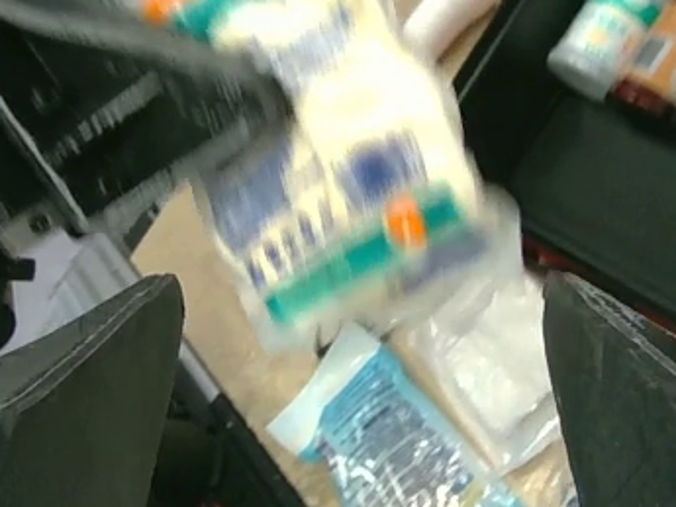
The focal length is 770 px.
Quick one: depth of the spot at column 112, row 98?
19.5 centimetres.
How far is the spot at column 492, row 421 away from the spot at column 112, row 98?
31.1 centimetres.
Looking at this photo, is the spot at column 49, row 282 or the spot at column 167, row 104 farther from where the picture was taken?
The spot at column 49, row 282.
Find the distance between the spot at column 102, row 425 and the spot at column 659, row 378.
7.4 centimetres.
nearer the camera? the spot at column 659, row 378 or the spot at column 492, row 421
The spot at column 659, row 378.
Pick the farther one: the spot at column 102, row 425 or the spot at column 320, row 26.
The spot at column 320, row 26.
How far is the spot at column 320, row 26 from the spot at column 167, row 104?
4.6 centimetres.
